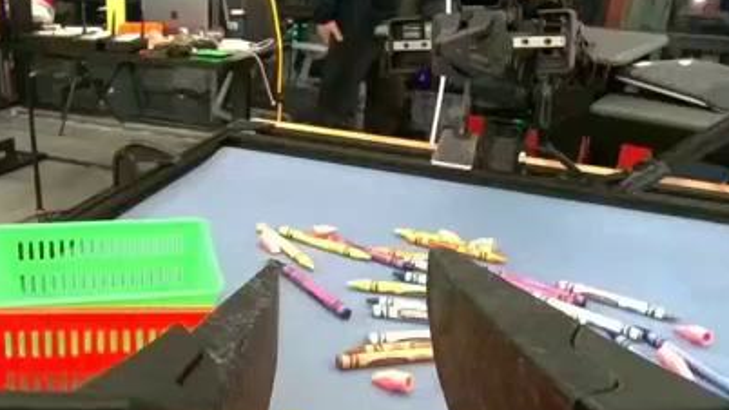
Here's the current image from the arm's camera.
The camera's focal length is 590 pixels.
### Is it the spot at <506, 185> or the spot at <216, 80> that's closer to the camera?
The spot at <506, 185> is nearer.

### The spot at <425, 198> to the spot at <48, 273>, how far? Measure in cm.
Just about 41.6 cm.

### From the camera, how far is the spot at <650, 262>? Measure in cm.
Roughly 59.1 cm from the viewpoint.

